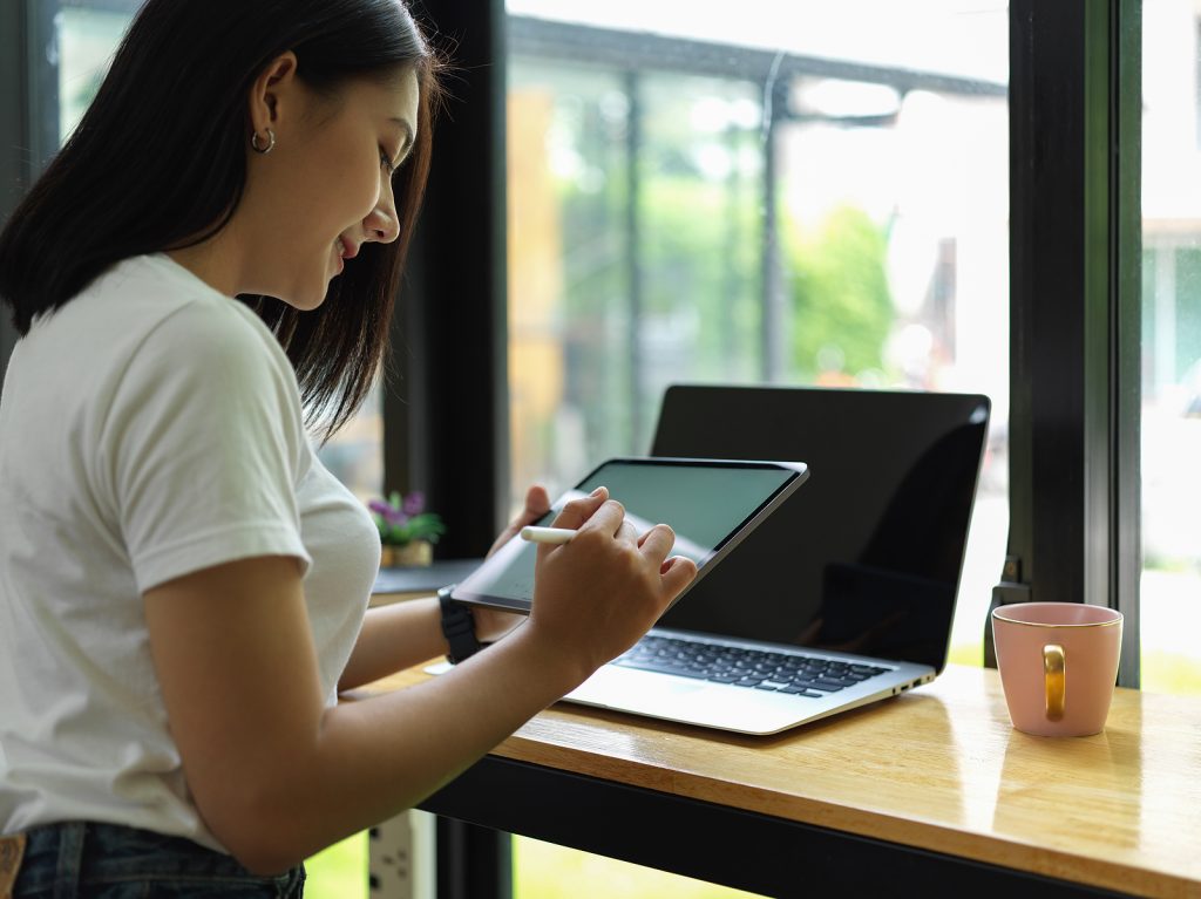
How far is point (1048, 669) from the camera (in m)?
1.037
